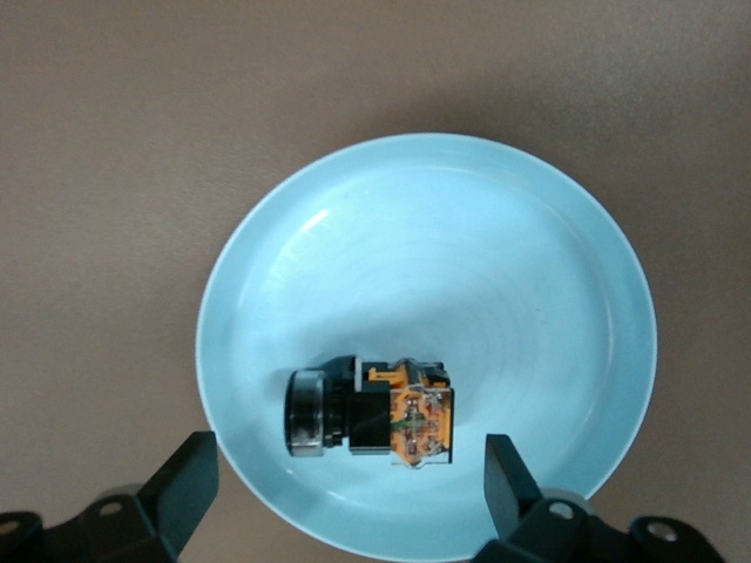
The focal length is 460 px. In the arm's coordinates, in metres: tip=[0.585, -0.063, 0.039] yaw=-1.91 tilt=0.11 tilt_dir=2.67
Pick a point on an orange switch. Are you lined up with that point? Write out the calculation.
Orange switch: at (376, 411)
Where the gripper would land: (353, 440)
Gap right in the picture: about 0.009 m
Gap up in the picture: about 0.012 m
Picture right, in the arm's axes = (cos(yaw), sin(yaw)) = (cos(-1.91), sin(-1.91)) = (-0.333, -0.943)
Picture up, in the arm's axes = (-sin(yaw), cos(yaw)) = (0.943, -0.333)
Move = gap right * picture right + gap up * picture up = 0.009 * (-0.333, -0.943) + 0.012 * (0.943, -0.333) = (0.008, -0.012) m
Target = tip + move = (0.585, -0.063) + (0.008, -0.012) = (0.593, -0.075) m
Distance to move = sqrt(0.008^2 + (-0.012)^2) = 0.014 m
Lined up (within 0.02 m)? 0.014 < 0.02, so yes
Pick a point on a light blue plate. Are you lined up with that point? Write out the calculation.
Light blue plate: at (471, 246)
Where the gripper would land: (353, 440)
Gap right in the picture: about 0.048 m
Gap up in the picture: about 0.071 m
Picture right, in the arm's axes = (cos(yaw), sin(yaw)) = (cos(-1.91), sin(-1.91)) = (-0.333, -0.943)
Picture up, in the arm's axes = (-sin(yaw), cos(yaw)) = (0.943, -0.333)
Move = gap right * picture right + gap up * picture up = 0.048 * (-0.333, -0.943) + 0.071 * (0.943, -0.333) = (0.051, -0.069) m
Target = tip + move = (0.585, -0.063) + (0.051, -0.069) = (0.636, -0.132) m
Distance to move = sqrt(0.051^2 + (-0.069)^2) = 0.086 m
Lined up (within 0.02 m)? 0.086 >= 0.02, so no
